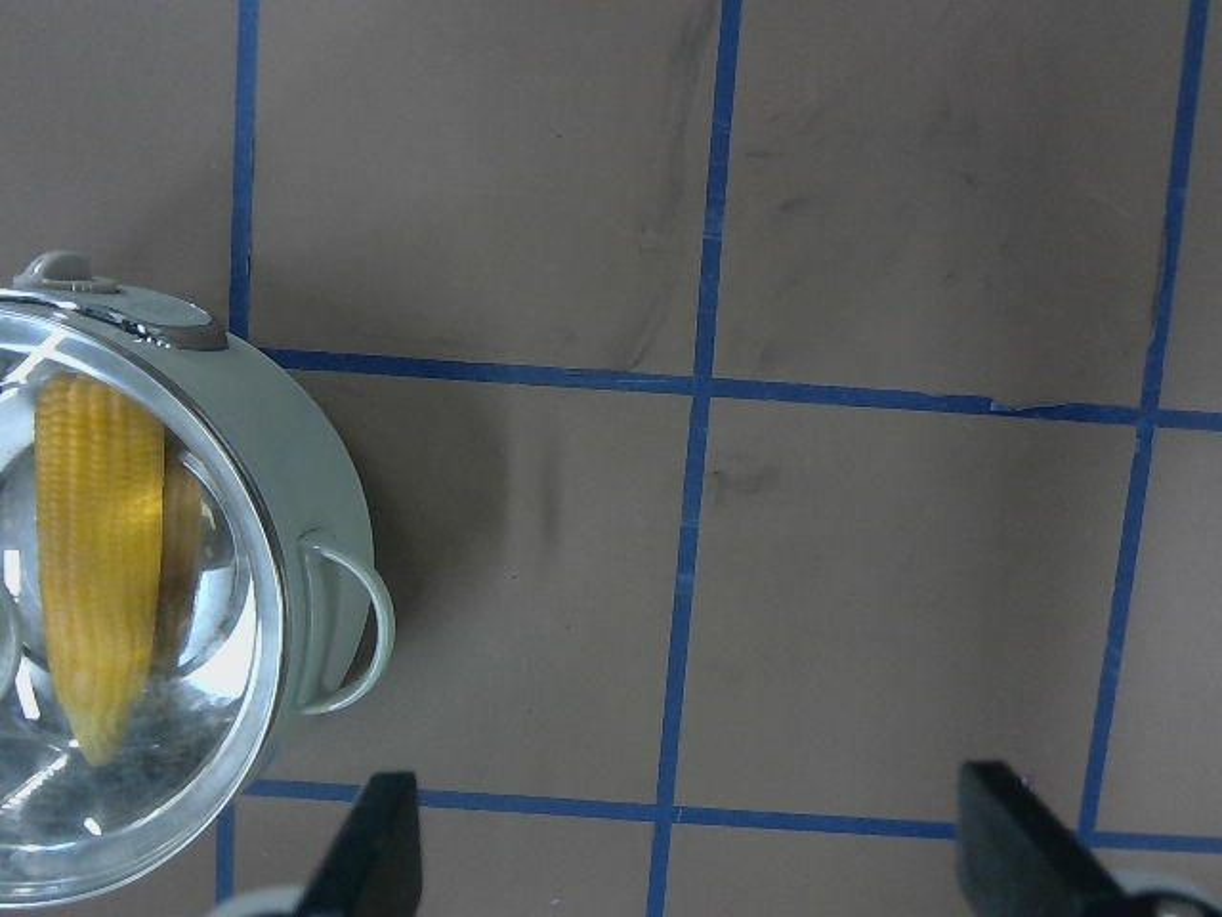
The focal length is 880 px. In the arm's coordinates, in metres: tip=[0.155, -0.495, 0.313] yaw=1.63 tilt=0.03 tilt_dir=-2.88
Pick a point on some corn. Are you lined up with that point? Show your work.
Corn: pixel (100, 447)
Going straight down, the gripper lands at: (643, 527)
Offset right in the image ≈ -0.231 m
Offset up in the image ≈ 0.053 m
Image right, in the arm's axes = (cos(yaw), sin(yaw)) = (cos(1.63), sin(1.63)) = (-0.059, 0.998)
Image up, in the arm's axes = (-sin(yaw), cos(yaw)) = (-0.998, -0.059)
Move = offset right × image right + offset up × image up = -0.231 × (-0.059, 0.998) + 0.053 × (-0.998, -0.059) = (-0.039, -0.234) m
Target = tip + move = (0.155, -0.495) + (-0.039, -0.234) = (0.116, -0.729) m
Length of the move = √((-0.039)² + (-0.234)²) = 0.237 m
Lined up (within 0.02 m)? 0.237 ≥ 0.02, so no
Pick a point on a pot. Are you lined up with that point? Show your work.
Pot: pixel (193, 593)
Going straight down, the gripper lands at: (643, 527)
Offset right in the image ≈ -0.209 m
Offset up in the image ≈ -0.017 m
Image right, in the arm's axes = (cos(yaw), sin(yaw)) = (cos(1.63), sin(1.63)) = (-0.059, 0.998)
Image up, in the arm's axes = (-sin(yaw), cos(yaw)) = (-0.998, -0.059)
Move = offset right × image right + offset up × image up = -0.209 × (-0.059, 0.998) + (-0.017) × (-0.998, -0.059) = (0.029, -0.208) m
Target = tip + move = (0.155, -0.495) + (0.029, -0.208) = (0.184, -0.703) m
Length of the move = √(0.029² + (-0.208)²) = 0.210 m
Lined up (within 0.02 m)? 0.210 ≥ 0.02, so no
